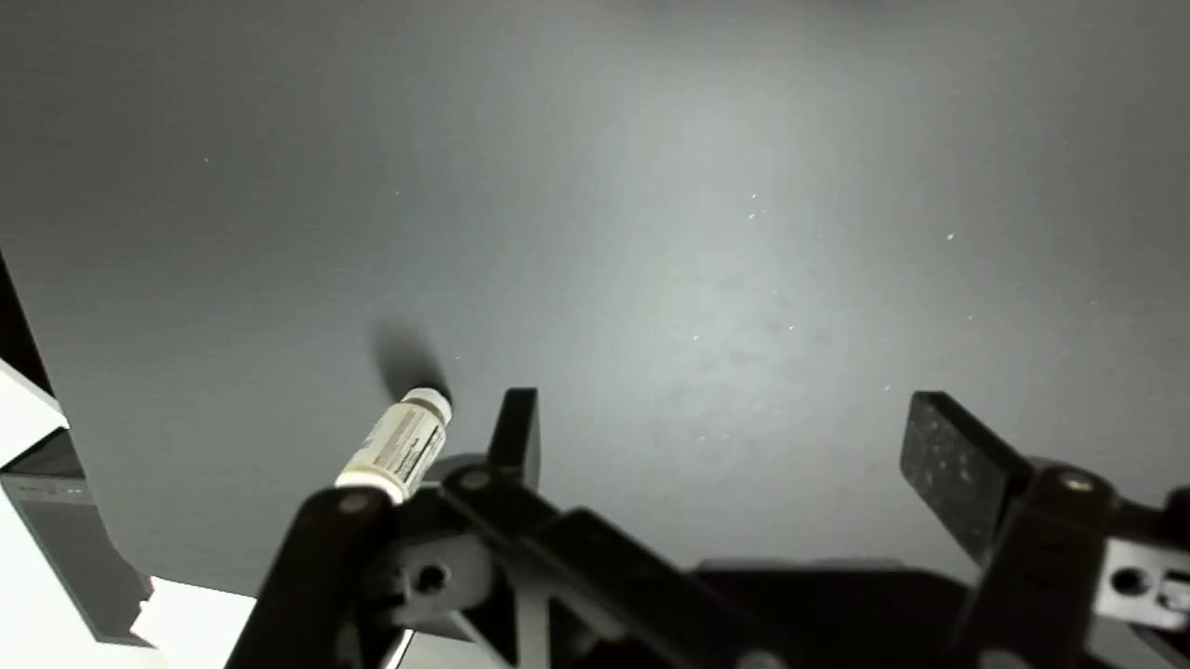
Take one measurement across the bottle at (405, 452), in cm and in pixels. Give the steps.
Actual size ≈ 4.9 cm
Edges: (372, 428), (427, 468)
Size in the image = √((427 − 372)² + (468 − 428)²) = 68 px
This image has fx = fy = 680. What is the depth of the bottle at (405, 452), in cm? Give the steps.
Distance from the camera = focal length × actual size / size in the image = 680 × 4.9 / 68 = 49.0 cm
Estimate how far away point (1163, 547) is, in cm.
10.9
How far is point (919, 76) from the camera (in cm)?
38.3
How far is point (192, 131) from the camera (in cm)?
46.5
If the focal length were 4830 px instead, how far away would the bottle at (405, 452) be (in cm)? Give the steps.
Distance from the camera = focal length × actual size / size in the image = 4830 × 4.9 / 68 = 348.0 cm
